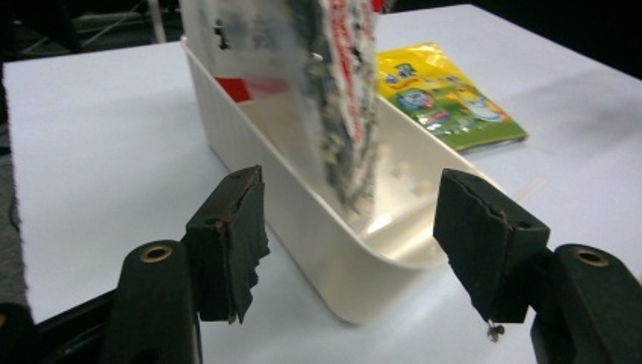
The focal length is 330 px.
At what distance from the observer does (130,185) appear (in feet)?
0.835

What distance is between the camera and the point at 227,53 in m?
0.233

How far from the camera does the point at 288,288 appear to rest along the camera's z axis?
21.3cm

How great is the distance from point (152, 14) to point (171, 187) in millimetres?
1572

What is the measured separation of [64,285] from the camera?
196mm

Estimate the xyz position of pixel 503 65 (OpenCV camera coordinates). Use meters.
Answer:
(0.279, -0.178, 0.500)

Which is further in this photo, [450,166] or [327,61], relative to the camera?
[450,166]

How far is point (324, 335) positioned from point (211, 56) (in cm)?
20.2

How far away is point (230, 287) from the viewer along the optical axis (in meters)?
0.073

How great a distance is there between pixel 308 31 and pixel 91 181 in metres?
0.220

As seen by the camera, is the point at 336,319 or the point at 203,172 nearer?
the point at 336,319

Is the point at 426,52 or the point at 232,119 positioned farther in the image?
the point at 426,52

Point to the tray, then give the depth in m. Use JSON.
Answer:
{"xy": [303, 228], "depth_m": 0.189}

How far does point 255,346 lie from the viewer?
187 mm

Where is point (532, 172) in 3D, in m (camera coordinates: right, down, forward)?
(0.214, -0.010, 0.330)

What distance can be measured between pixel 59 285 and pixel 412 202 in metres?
0.250

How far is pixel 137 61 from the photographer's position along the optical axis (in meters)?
0.379

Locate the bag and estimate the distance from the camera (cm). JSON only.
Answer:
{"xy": [333, 91], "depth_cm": 14.3}

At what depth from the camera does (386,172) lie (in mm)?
293
